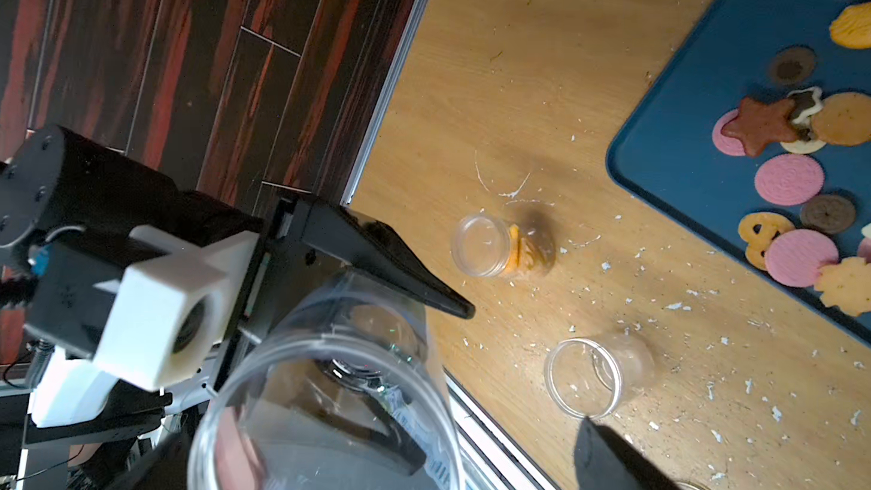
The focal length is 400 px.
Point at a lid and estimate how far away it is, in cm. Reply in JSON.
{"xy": [479, 248], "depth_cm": 43.2}
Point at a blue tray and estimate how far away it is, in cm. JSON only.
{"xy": [774, 11], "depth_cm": 37.1}
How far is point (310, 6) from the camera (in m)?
0.687
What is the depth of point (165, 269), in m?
0.119
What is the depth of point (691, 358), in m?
0.388
